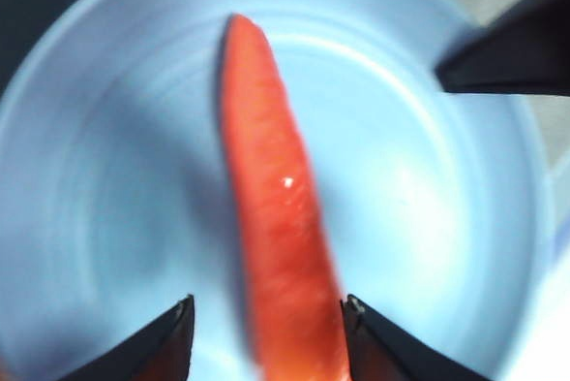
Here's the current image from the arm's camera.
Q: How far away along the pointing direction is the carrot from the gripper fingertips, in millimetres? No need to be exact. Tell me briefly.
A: About 57 mm.
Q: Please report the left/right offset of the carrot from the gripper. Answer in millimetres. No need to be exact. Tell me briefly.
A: 9 mm right, roughly.
